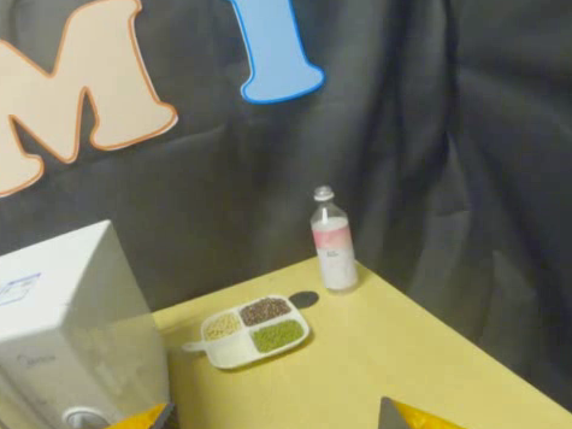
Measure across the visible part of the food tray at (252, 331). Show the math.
Physical span ≈ 17.1 cm
Edges: (196, 351), (302, 314)
Span in pixels = √((302 − 196)² + (351 − 314)²) = 112 px
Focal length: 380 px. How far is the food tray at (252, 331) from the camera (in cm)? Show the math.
Depth = focal length × physical span / span in pixels = 380 × 17.1 / 112 = 58.0 cm
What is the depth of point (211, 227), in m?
0.682
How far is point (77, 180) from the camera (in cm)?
58.0
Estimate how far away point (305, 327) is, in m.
0.537
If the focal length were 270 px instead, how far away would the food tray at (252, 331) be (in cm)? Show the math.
Depth = focal length × physical span / span in pixels = 270 × 17.1 / 112 = 41.2 cm
